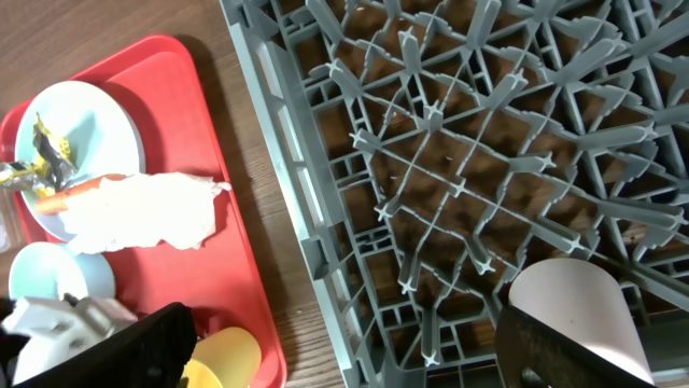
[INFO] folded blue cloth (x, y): Can't see any folded blue cloth.
[INFO] the grey plastic rack @ <452, 162> z-depth: 30.6 cm.
